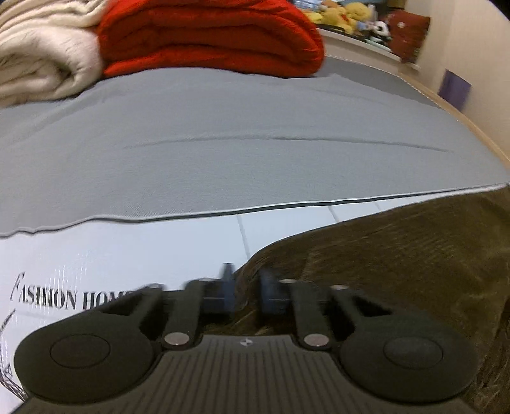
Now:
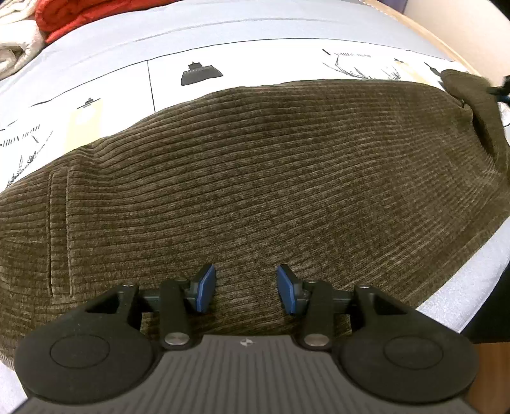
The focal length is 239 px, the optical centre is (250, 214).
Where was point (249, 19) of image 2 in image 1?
[395, 141]
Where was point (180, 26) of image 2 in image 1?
[328, 131]
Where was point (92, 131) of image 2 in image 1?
hidden
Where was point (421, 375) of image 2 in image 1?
on the gripper
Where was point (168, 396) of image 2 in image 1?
on the gripper
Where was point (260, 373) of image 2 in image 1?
on the gripper
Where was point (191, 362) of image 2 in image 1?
on the gripper
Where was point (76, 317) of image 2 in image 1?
on the gripper
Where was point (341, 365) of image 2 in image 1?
on the gripper
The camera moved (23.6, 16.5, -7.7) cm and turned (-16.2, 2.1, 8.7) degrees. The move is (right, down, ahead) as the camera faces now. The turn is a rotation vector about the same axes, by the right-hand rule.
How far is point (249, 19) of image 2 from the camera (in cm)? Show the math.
Same point in image 1: (395, 141)
Lens distortion: too large to triangulate
Depth ~ 41.0 cm
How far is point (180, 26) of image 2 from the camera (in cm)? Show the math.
Same point in image 1: (328, 131)
Lens distortion: too large to triangulate
Depth ~ 38.3 cm
